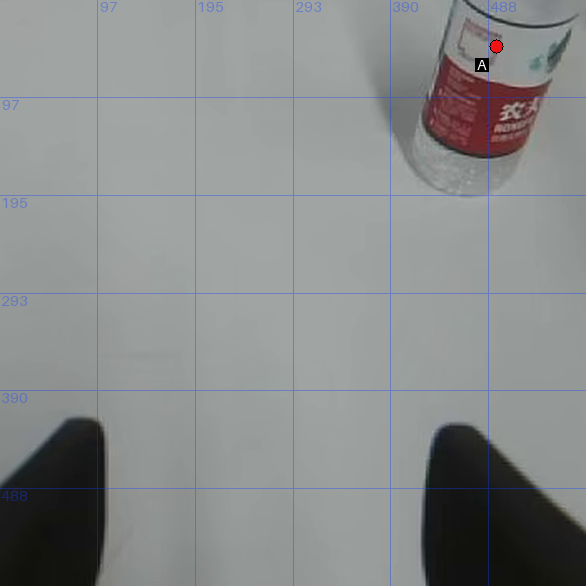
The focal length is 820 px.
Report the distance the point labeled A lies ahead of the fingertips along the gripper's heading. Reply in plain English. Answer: Looking down the gripper's axis, the fingertips are behind the point labeled A by 13.2 in.
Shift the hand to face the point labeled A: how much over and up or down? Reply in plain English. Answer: Along its own axes, the gripper should go toward the point labeled A by 4.7 in to the right and 0.6 in up.
